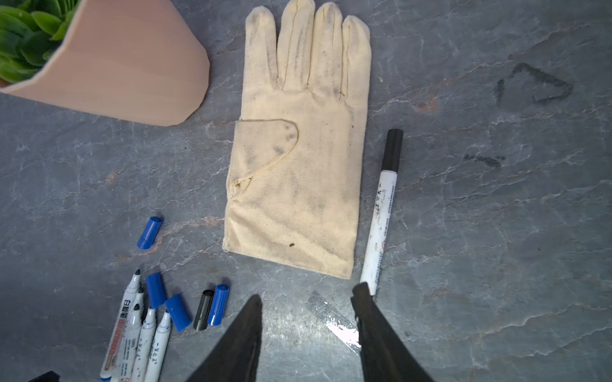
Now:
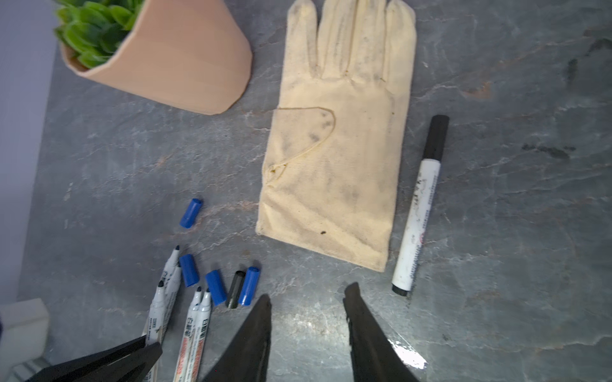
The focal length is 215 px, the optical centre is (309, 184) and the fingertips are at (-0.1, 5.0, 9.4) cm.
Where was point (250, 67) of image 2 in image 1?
[208, 75]
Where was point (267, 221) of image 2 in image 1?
[234, 236]
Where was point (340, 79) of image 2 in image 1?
[301, 91]
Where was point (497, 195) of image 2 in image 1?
[445, 201]
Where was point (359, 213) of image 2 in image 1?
[325, 224]
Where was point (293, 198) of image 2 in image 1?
[260, 212]
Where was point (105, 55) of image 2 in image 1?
[29, 68]
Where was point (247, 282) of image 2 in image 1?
[215, 300]
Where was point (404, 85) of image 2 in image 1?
[362, 99]
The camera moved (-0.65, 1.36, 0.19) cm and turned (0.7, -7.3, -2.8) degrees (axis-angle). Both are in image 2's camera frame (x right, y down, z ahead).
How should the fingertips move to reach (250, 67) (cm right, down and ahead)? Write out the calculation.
In image 1: (208, 75)
Lens distortion: small
With the camera's turn undone = (208, 75) rotated by (-0.7, 7.3, 2.8) degrees = (245, 79)
Disparity in y = 79 − 67 = 12 px
Pixels from centre = 79 − 184 = -105 px
Depth = (focal length × move down − pixels from centre × move ahead) ÷ disparity = (215 × 1.36 − (-105) × 0.19) ÷ 12 = (292.4 − (-19.95)) ÷ 12 = 312.35 ÷ 12 = 26.0 cm
Right of the camera ≈ -7.2 cm
Down from the camera ≈ -13.3 cm
Offset = (right, down, depth) − fingertips = (-7.2, -13.3, 26.0) − (-0.1, 5.0, 9.4) = (-7.1, -18.3, 16.6) cm
Between the fingers? no
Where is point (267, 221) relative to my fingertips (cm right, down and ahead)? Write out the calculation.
In image 1: (234, 236)
Lens distortion: small
With the camera's turn undone = (234, 236) rotated by (-0.7, 7.3, 2.8) degrees = (261, 234)
Disparity in y = 234 − 221 = 13 px
Pixels from centre = 234 − 184 = 50 px
Depth = (focal length × move down − pixels from centre × move ahead) ÷ disparity = (215 × 1.36 − 50 × 0.19) ÷ 13 = (292.4 − 9.5) ÷ 13 = 282.9 ÷ 13 = 21.8 cm
Right of the camera ≈ -4.2 cm
Down from the camera ≈ 3.5 cm
Offset = (right, down, depth) − fingertips = (-4.2, 3.5, 21.8) − (-0.1, 5.0, 9.4) = (-4.1, -1.5, 12.4) cm
Between the fingers? no
